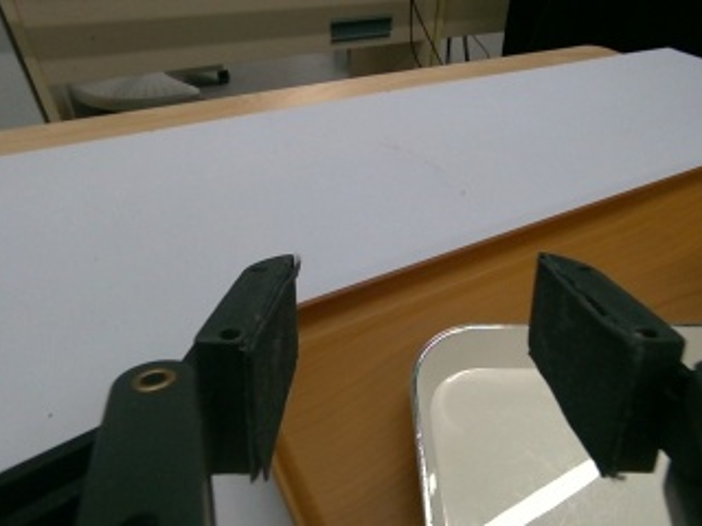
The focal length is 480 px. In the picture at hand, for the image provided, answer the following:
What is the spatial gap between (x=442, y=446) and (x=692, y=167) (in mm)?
299

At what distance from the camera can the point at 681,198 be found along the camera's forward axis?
0.953 ft

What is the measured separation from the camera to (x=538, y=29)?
1.299 meters

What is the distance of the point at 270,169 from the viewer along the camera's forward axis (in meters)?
0.313

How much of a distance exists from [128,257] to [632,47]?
4.050 feet

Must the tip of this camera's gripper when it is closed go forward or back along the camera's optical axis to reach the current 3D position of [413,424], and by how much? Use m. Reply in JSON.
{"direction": "forward", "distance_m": 0.052}

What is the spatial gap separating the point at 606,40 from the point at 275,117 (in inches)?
43.34

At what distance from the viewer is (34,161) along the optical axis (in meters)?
0.313

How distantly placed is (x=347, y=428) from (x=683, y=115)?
41.9cm

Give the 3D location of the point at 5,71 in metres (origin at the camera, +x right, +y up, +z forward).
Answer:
(-0.771, 0.429, 1.081)

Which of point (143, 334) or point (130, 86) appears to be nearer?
point (143, 334)

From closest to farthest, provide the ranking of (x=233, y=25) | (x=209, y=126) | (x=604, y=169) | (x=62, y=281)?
(x=62, y=281) < (x=604, y=169) < (x=209, y=126) < (x=233, y=25)

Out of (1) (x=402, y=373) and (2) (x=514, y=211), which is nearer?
(1) (x=402, y=373)

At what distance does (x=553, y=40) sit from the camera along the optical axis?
4.149 feet

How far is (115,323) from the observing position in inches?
8.22

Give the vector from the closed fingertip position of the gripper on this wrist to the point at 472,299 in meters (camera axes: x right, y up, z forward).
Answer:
(0.043, -0.010, 0.107)

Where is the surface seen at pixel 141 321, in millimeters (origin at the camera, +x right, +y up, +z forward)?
(-91, -25, 210)

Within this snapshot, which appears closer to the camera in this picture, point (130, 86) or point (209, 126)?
point (209, 126)

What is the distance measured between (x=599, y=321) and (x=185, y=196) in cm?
25.9

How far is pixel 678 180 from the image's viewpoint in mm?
294

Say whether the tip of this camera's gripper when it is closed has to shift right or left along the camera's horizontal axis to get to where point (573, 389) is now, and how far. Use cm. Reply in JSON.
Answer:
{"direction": "right", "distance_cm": 2.6}

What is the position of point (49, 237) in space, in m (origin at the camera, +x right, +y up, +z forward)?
(-0.158, 0.013, 0.254)

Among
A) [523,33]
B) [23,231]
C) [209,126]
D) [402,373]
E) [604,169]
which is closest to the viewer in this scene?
[402,373]

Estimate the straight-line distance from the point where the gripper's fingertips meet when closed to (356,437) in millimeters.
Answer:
77

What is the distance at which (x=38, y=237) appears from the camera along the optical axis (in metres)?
0.254

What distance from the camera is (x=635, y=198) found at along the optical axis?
27.8 cm

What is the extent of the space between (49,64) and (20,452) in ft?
4.159
